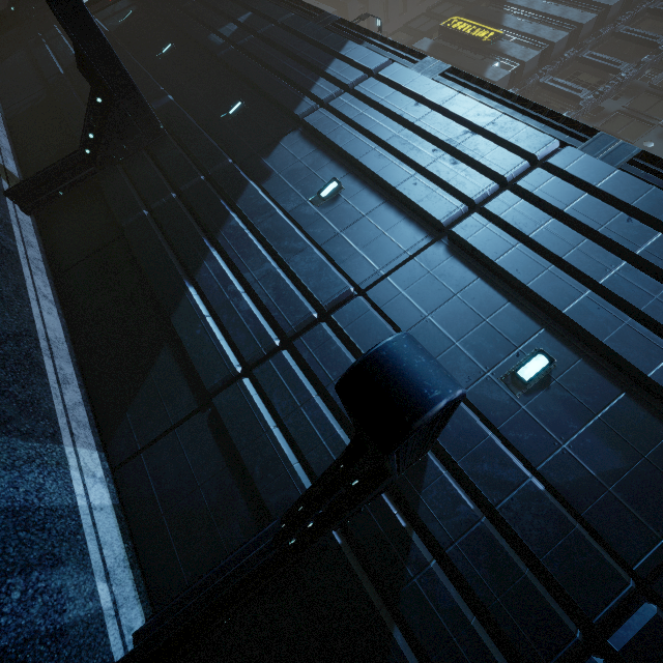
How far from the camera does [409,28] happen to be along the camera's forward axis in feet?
106

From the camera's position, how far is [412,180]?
7.90 m

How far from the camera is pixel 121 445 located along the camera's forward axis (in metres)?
6.48

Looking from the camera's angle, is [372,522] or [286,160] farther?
[286,160]

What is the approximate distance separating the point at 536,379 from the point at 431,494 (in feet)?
8.65

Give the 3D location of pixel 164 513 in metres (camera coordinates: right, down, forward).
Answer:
(-2.92, 3.17, 5.78)

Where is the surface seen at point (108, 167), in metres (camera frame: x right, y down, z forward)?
(-7.03, -5.17, 10.45)

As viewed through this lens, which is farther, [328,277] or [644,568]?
[328,277]

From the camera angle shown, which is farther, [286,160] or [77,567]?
[286,160]

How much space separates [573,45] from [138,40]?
1249 inches

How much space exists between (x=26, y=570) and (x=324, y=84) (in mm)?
12900

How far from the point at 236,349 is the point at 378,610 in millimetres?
4850

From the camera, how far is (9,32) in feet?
62.8

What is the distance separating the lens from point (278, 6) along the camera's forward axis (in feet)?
44.5

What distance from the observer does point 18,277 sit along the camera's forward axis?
7695 mm

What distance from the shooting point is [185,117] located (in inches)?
435

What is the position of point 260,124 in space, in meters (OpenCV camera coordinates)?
(-2.24, -6.52, 10.45)

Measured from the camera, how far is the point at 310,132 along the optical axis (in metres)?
9.73

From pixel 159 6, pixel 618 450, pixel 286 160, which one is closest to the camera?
pixel 618 450

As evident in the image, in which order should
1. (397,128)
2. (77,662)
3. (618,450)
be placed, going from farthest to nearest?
(397,128) → (618,450) → (77,662)

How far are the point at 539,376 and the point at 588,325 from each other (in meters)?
1.22

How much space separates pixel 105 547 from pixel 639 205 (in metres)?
11.3

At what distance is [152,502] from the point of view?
19.3 ft
